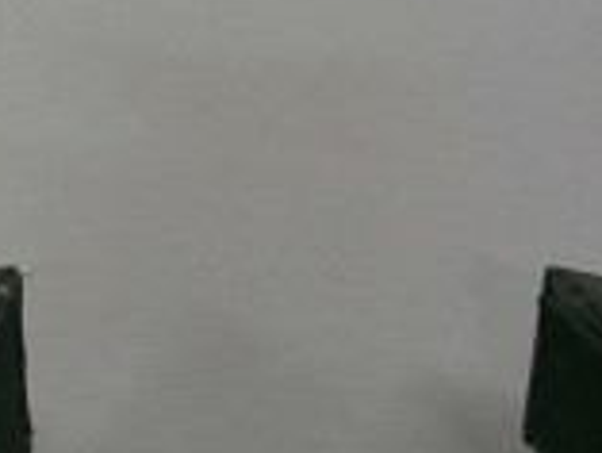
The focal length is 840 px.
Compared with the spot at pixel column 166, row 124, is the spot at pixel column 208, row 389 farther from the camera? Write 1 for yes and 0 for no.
0
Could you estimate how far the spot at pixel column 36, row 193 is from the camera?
13.7 centimetres
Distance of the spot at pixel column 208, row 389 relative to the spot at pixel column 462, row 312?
4.0 centimetres
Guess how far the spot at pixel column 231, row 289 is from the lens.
12.9 centimetres
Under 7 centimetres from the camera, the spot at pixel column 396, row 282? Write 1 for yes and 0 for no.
0
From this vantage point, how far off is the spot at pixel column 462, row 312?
12.9 centimetres
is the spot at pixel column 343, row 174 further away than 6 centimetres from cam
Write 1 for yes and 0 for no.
1
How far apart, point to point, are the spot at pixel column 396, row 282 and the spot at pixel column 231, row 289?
2.5 centimetres
